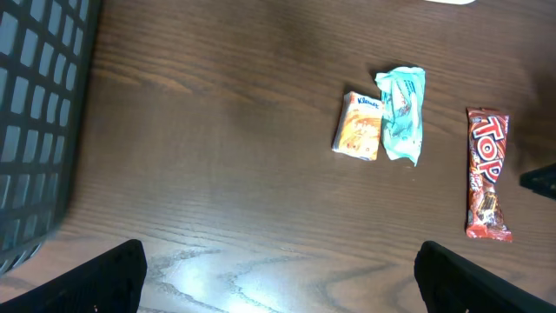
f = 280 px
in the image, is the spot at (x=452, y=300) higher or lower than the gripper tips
In the image, the spot at (x=452, y=300) appears lower than the gripper tips.
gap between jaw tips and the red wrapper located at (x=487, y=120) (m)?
0.404 metres, roughly.
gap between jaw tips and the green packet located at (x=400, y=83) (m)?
0.306 metres, roughly.
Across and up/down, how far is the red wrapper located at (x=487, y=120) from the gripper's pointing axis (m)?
It's 0.279 metres right and 0.049 metres down.
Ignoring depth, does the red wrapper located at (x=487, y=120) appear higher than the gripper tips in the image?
Yes.
